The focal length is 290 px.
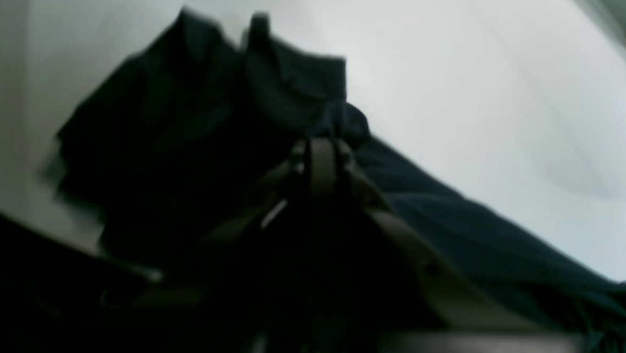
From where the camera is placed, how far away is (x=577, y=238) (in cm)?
31.5

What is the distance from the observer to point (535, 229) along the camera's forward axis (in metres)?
0.29

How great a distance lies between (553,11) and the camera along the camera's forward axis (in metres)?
0.43

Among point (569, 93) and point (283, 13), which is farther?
point (569, 93)

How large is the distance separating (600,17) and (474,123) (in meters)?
0.43

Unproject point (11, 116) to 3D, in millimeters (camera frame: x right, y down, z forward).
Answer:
(-180, -36, 170)

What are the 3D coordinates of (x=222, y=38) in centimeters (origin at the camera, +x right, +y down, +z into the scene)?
(-6.3, -9.7, 20.2)

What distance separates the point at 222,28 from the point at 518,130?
328mm

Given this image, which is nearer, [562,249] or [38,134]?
[38,134]

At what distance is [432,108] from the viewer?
288 mm

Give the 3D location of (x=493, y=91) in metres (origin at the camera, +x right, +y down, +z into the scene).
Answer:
(0.208, -0.098, 0.329)

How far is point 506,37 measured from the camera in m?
0.37

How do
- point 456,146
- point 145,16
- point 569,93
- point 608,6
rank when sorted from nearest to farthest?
point 145,16 < point 456,146 < point 569,93 < point 608,6

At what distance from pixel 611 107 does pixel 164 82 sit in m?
0.59

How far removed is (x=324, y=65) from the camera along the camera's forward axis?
0.24 meters

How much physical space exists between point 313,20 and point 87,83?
0.614 feet

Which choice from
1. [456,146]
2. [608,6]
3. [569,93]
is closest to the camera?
[456,146]

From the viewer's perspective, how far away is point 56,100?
0.18 m

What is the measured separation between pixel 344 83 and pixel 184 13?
127 mm

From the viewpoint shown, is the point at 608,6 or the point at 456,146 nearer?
the point at 456,146

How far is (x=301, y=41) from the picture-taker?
0.835 feet

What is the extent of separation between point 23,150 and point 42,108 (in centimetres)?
2.8

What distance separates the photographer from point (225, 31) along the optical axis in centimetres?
23.1
